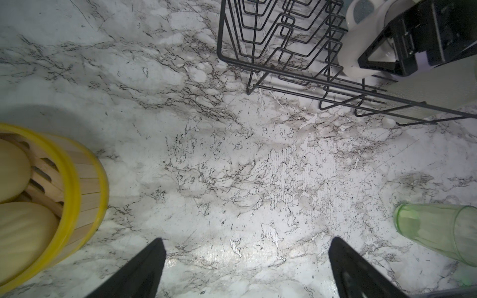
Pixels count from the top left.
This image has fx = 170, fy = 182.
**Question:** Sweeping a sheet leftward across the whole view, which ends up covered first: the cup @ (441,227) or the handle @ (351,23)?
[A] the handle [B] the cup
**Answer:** [B]

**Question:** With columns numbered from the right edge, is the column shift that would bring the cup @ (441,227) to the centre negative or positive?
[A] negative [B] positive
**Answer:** [B]

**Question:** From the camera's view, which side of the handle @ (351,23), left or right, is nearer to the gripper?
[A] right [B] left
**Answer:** [B]

